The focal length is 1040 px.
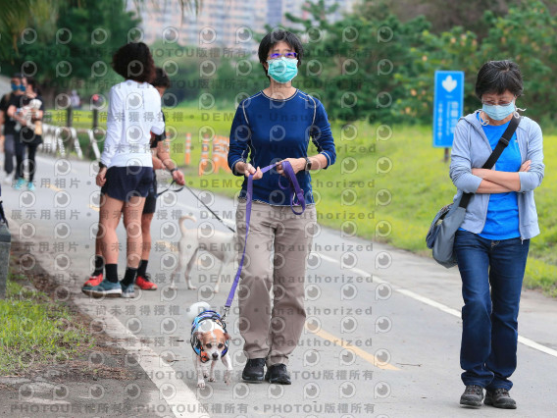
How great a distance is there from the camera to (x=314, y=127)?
21.2 ft

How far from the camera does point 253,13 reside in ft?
165

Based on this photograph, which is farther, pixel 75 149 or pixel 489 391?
pixel 75 149

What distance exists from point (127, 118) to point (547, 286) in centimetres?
535

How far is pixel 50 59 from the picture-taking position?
136 ft

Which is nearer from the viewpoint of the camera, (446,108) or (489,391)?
(489,391)

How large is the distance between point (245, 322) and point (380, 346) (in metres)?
1.75

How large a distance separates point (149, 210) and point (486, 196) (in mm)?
4617

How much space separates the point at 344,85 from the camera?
3292cm

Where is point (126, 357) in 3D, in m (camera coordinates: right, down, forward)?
(-1.02, 1.00, 6.99)

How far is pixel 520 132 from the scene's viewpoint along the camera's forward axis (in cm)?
610

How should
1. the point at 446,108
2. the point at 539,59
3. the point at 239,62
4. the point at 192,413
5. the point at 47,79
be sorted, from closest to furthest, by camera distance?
1. the point at 192,413
2. the point at 446,108
3. the point at 239,62
4. the point at 539,59
5. the point at 47,79

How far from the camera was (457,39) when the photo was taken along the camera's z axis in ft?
98.4

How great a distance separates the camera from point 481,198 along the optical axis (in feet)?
19.8

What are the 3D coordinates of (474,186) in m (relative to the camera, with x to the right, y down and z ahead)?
(1.13, -0.13, 5.97)

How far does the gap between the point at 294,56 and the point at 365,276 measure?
18.4 feet

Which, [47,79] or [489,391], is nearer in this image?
[489,391]

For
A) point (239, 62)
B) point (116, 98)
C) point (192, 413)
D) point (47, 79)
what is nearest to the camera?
point (192, 413)

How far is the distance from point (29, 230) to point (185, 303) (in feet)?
17.8

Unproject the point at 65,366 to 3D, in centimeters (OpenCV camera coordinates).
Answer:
(-136, 100, 662)

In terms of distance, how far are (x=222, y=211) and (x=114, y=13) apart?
5.00 meters

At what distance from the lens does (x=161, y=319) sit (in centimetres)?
858

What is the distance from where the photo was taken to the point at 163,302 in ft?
30.8
